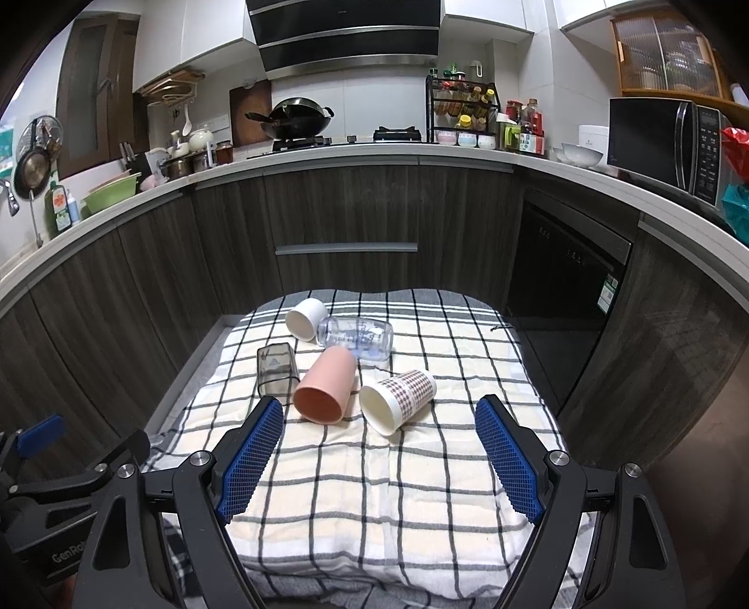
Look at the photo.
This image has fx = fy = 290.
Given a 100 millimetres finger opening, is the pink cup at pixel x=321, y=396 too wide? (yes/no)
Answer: No.
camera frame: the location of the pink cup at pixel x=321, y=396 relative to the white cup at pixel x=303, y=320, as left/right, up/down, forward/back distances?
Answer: Right by 60 millimetres, then down by 106 millimetres, then back by 138 millimetres.
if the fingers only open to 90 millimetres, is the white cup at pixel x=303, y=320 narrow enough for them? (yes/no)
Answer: Yes.
